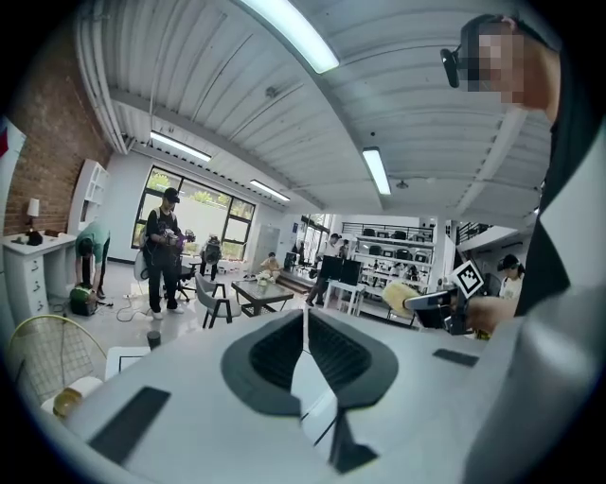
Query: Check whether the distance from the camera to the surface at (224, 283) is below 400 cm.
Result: yes
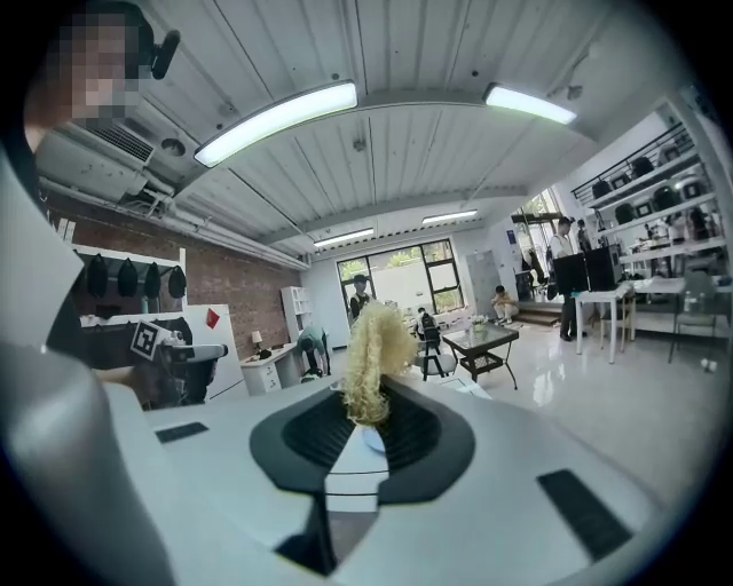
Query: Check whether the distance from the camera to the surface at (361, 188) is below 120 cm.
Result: no
